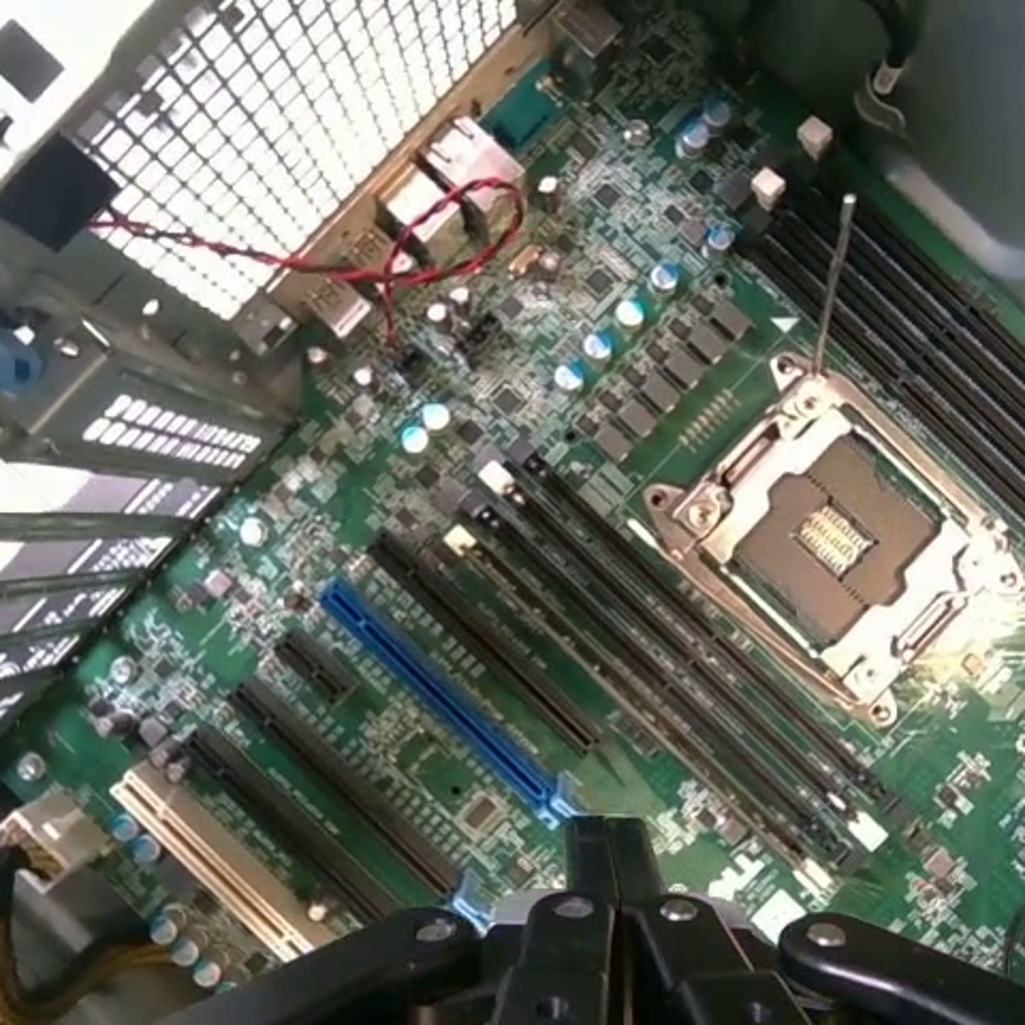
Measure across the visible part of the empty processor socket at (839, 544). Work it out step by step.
True span ≈ 8.6 cm
Opposite edges: (729, 444), (939, 635)
Span in the image = sqrt((939 - 729)^2 + (635 - 444)^2) = 284 px
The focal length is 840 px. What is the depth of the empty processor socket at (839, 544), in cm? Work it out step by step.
Distance from the camera = focal length * true span / span in the image = 840 * 8.6 / 284 = 25.4 cm
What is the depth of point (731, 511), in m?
0.252
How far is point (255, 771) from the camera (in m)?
0.256
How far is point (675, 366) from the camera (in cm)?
25.2
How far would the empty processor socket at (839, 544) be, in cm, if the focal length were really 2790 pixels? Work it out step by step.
Distance from the camera = focal length * true span / span in the image = 2790 * 8.6 / 284 = 84.5 cm
